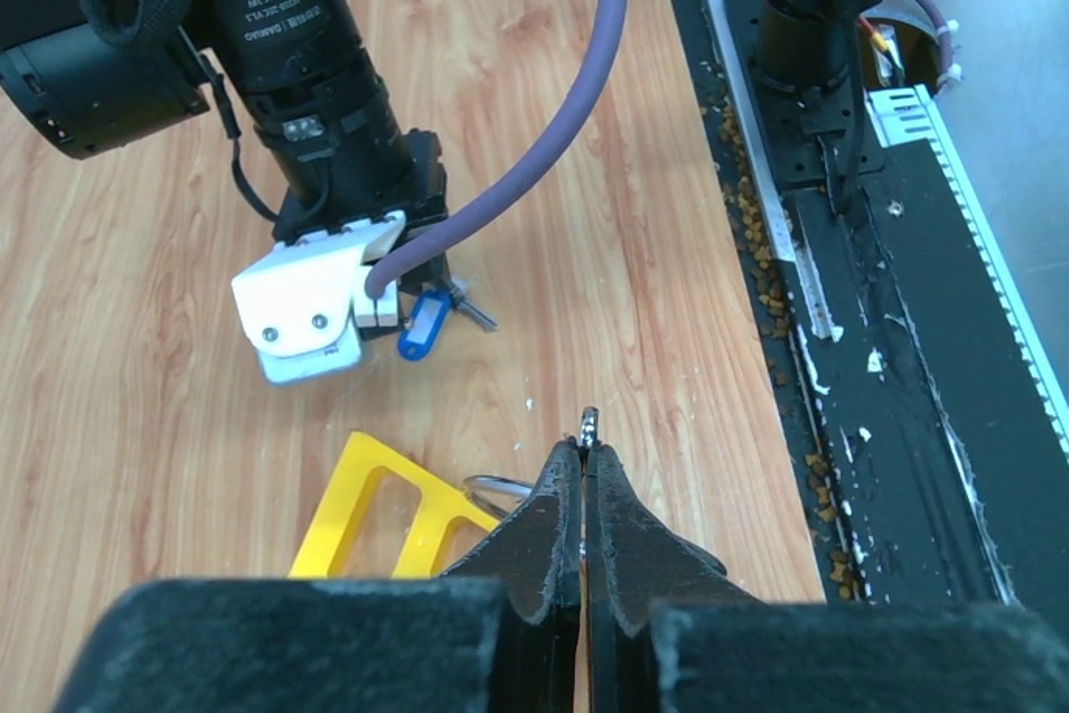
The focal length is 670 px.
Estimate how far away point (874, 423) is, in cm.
36.4
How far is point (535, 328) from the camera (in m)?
0.408
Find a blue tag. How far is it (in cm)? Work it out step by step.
Location: (426, 326)
Endpoints: (406, 359), (440, 291)
Span in the image = √((440 - 406)² + (359 - 291)²) = 76 px
True span ≈ 4.0 cm
Distance = focal length × true span / span in the image = 670 × 4.0 / 76 = 35.3 cm
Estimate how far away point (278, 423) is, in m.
0.398
